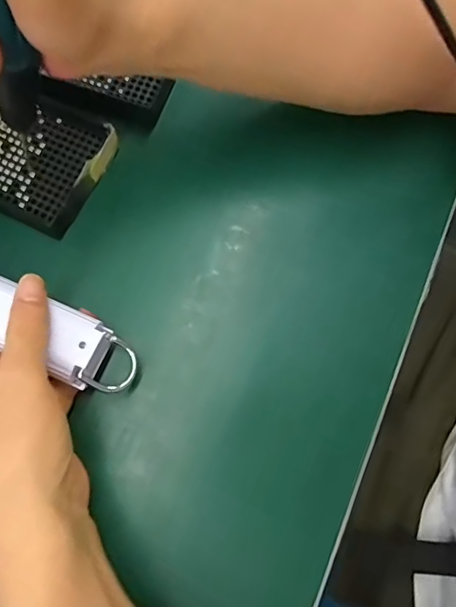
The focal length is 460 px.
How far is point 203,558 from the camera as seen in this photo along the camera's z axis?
1.039 feet

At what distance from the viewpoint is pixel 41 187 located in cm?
31.2

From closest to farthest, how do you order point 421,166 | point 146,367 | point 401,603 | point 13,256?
point 146,367 → point 13,256 → point 421,166 → point 401,603

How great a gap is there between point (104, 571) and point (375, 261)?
1.086 ft

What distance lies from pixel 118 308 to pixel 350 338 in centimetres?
22.2

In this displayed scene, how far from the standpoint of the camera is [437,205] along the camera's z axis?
40.0 cm

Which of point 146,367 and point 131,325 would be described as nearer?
point 146,367

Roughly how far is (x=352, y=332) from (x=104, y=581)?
0.31m

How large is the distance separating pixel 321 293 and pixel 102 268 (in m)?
0.21

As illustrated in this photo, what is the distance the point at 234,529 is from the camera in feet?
1.11

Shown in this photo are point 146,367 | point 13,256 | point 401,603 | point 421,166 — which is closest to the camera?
point 146,367

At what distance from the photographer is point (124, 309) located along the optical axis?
377 millimetres

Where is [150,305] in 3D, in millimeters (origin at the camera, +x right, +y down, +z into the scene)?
(-66, 1, 383)

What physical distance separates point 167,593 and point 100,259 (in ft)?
0.77

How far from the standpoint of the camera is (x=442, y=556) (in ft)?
1.35

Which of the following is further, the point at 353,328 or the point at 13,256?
the point at 353,328

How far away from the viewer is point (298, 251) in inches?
17.69

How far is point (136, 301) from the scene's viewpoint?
0.38 metres

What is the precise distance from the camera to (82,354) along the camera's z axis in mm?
257

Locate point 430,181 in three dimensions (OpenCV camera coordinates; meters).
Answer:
(0.159, -0.099, 0.391)

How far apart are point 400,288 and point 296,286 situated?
8.9 cm

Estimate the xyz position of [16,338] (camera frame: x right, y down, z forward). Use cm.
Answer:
(-11.1, 1.8, 23.1)

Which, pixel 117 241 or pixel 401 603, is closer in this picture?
pixel 117 241
